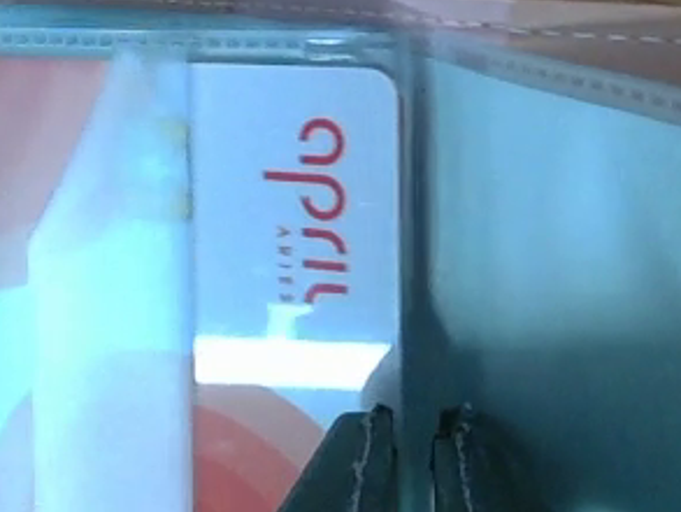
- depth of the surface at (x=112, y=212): 10.7 centimeters
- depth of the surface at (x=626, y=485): 8.9 centimeters
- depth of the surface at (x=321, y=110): 9.1 centimeters
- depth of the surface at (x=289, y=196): 9.5 centimeters
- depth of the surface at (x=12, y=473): 12.8 centimeters
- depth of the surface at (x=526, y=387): 9.3 centimeters
